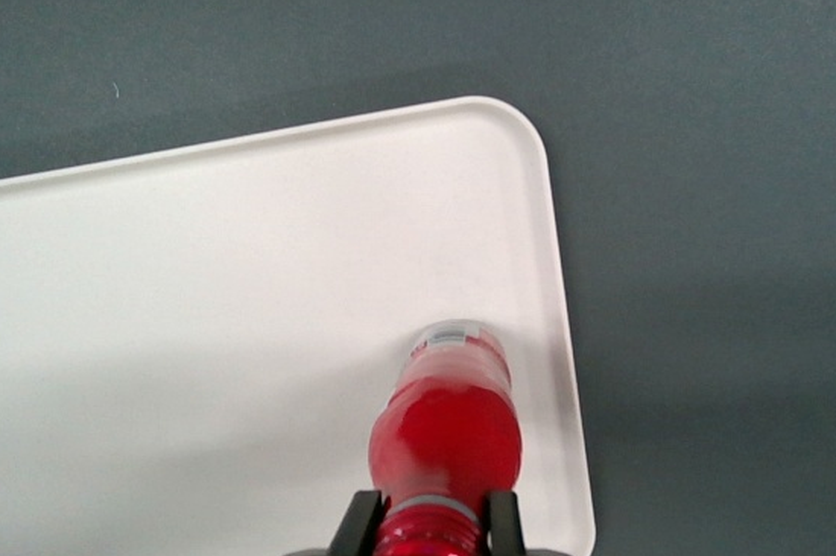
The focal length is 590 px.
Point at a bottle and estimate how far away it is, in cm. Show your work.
Position in the image: (446, 439)
Edges: (375, 485), (510, 488)
Apparent size = √((510 − 375)² + (488 − 485)²) = 135 px
Actual size ≈ 4.0 cm
Depth = focal length × actual size ÷ apparent size = 590 × 4.0 ÷ 135 = 17.5 cm
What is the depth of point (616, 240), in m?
0.305
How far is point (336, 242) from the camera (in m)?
0.302
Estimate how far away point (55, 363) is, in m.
0.316
